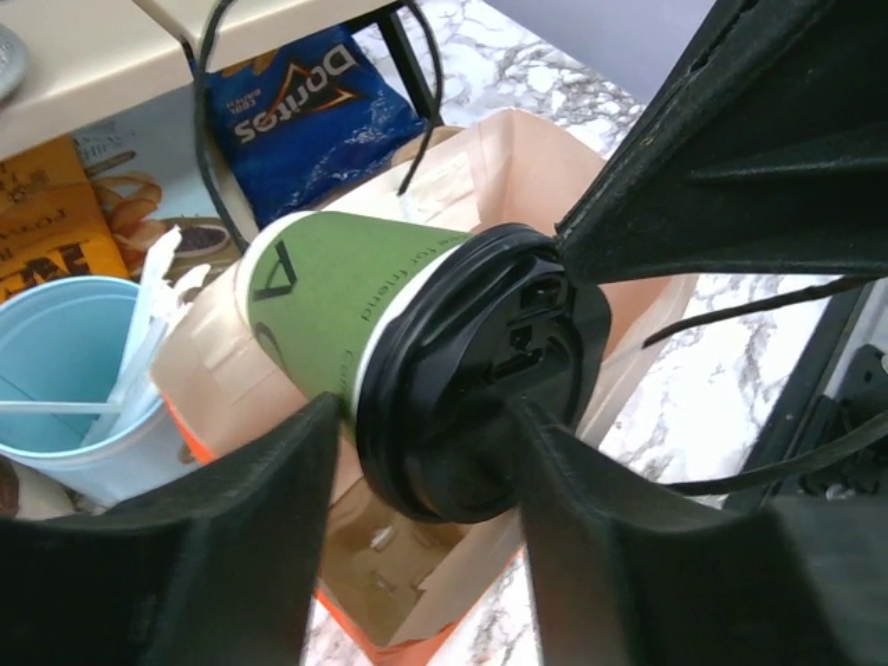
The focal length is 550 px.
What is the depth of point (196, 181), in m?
0.45
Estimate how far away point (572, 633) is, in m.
0.08
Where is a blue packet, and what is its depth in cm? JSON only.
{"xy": [307, 118], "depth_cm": 49.6}
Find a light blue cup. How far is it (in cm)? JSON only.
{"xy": [63, 329], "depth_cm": 32.0}
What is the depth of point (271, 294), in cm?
17.9
